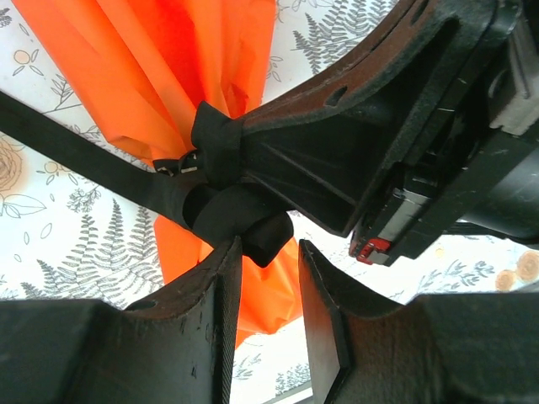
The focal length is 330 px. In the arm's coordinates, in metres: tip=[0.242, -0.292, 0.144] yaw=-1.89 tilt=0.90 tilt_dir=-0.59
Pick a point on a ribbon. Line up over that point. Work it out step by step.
Ribbon: at (253, 227)
Spot straight below the gripper: (265, 242)
Offset right in the image ≈ -0.006 m
Offset up in the image ≈ 0.008 m
Image right, in the arm's axes = (cos(yaw), sin(yaw)) = (cos(-1.89), sin(-1.89)) = (-0.314, -0.949)
Image up, in the arm's axes = (-sin(yaw), cos(yaw)) = (0.949, -0.314)
Move = offset right * image right + offset up * image up = -0.006 * (-0.314, -0.949) + 0.008 * (0.949, -0.314) = (0.009, 0.003) m
New position = tip + move = (0.242, -0.292) + (0.009, 0.003) = (0.251, -0.289) m
Distance to move = sqrt(0.009^2 + 0.003^2) = 0.009 m
Lined up to begin with (within 0.02 m)? 0.009 < 0.02, so yes
